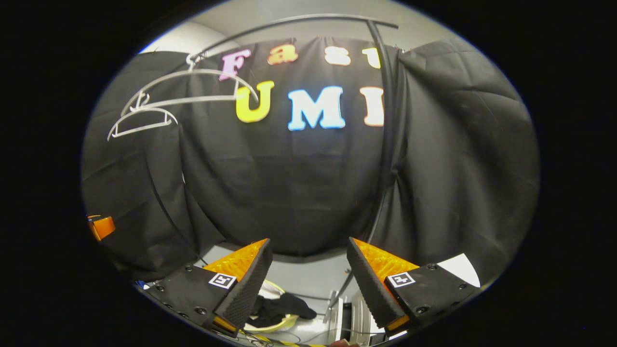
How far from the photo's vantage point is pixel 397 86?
2.329 feet

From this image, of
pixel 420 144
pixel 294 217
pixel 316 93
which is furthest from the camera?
pixel 294 217

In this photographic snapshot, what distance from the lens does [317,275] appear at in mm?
917

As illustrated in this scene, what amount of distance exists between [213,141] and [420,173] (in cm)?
133.8

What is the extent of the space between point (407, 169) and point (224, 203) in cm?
126.6

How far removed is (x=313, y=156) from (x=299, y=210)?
1.334ft

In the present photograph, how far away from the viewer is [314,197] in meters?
0.97

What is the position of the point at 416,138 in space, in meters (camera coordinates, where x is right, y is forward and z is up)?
(0.591, 0.685, 0.244)

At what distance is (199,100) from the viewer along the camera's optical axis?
826 mm

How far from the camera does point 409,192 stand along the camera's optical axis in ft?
2.51

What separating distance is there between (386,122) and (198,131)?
4.251 feet

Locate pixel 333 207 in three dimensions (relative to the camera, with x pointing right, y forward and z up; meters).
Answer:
(0.154, 0.970, -0.221)

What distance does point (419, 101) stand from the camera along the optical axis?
2.027ft

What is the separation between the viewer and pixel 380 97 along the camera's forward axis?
74.5cm

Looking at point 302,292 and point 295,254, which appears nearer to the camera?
point 302,292

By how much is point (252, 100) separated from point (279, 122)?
279 mm

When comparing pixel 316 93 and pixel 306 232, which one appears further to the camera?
pixel 306 232

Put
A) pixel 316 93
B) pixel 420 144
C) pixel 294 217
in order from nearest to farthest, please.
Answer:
pixel 420 144
pixel 316 93
pixel 294 217

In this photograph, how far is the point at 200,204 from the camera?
996mm

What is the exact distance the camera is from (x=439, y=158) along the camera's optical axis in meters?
0.56

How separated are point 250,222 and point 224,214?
226mm

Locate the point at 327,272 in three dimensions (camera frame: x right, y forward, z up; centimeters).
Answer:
(12.8, 94.5, -80.9)
